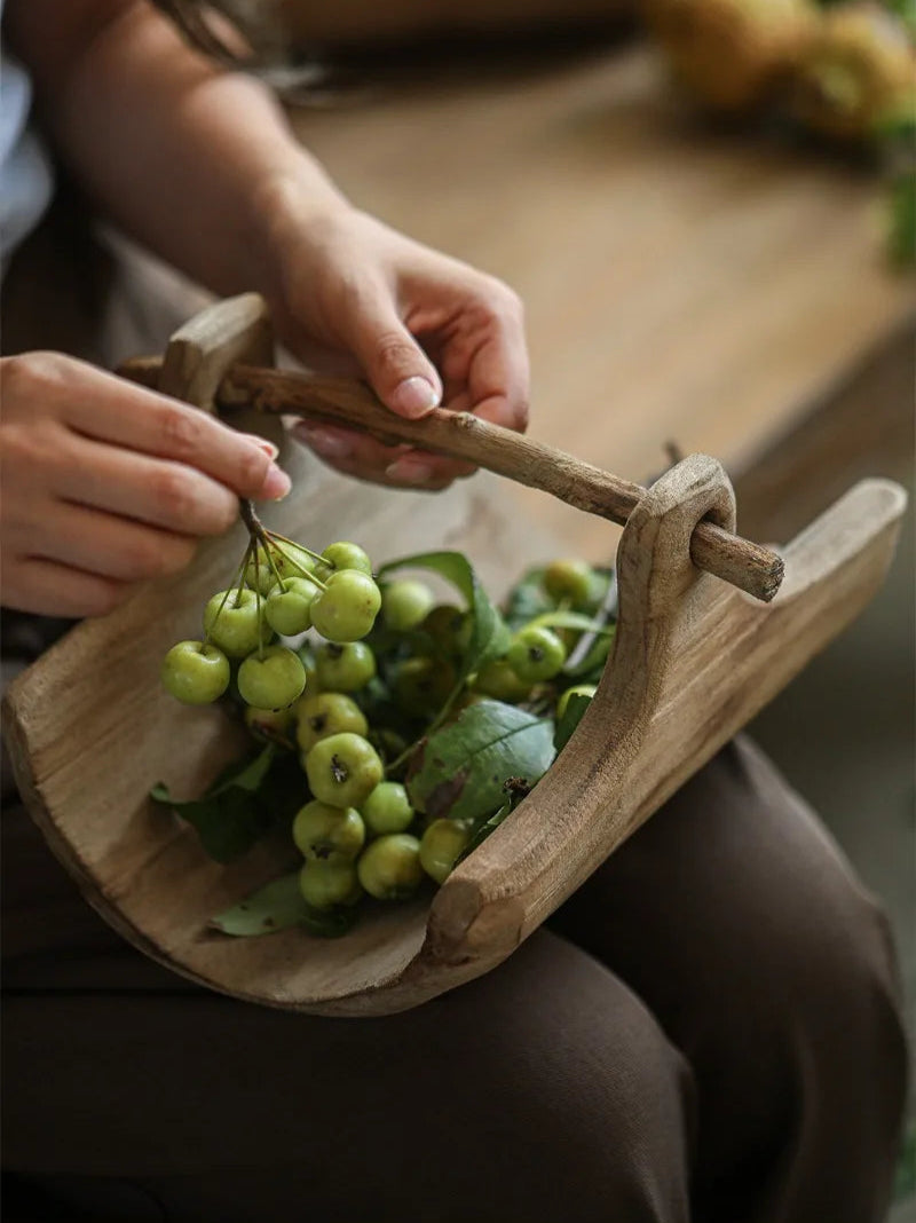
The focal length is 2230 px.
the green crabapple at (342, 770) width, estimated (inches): 0.9
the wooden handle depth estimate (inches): 27.1
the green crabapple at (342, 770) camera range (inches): 27.4
